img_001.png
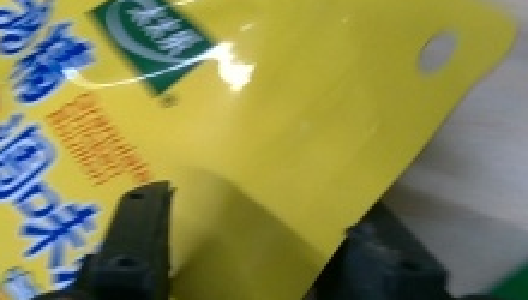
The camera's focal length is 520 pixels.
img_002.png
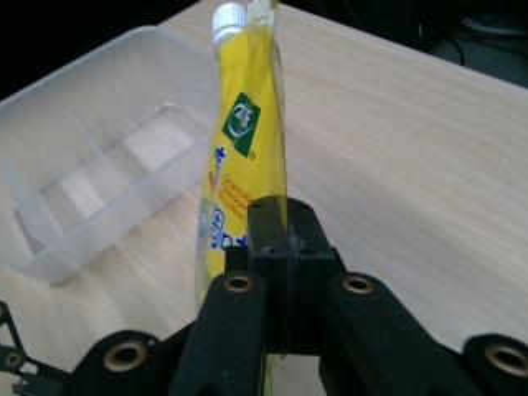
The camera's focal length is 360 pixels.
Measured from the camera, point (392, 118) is 0.362 m away.
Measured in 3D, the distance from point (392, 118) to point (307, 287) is 0.321 m.
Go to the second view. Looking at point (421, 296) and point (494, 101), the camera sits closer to point (421, 296).
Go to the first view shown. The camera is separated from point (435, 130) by 0.114 m.
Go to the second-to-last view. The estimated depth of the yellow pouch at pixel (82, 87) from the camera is 0.128 m.
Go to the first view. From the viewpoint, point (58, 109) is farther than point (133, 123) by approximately 0.023 m.
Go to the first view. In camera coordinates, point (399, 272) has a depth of 0.069 m.
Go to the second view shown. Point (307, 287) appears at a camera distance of 0.079 m.
